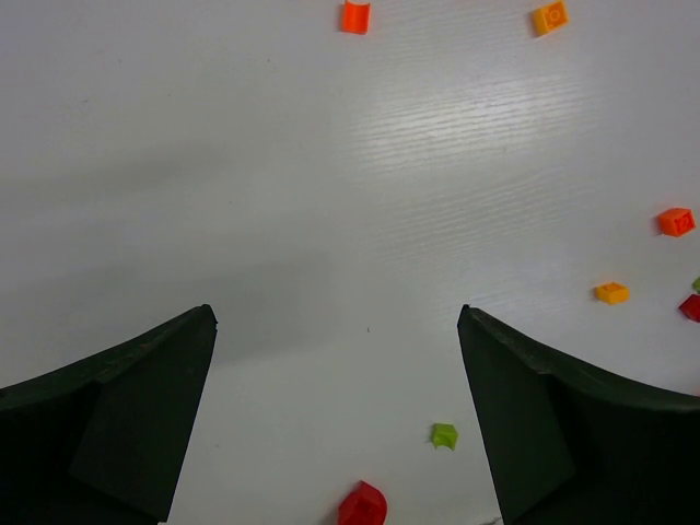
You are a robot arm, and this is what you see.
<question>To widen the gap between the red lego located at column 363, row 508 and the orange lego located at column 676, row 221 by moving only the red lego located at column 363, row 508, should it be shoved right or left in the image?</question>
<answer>left</answer>
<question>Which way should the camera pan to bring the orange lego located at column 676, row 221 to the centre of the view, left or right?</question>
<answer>right</answer>
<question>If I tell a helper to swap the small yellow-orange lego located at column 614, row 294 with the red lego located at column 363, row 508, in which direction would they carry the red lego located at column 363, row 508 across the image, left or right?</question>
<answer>right</answer>
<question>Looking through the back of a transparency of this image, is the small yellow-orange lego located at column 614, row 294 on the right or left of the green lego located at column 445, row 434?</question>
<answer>left</answer>
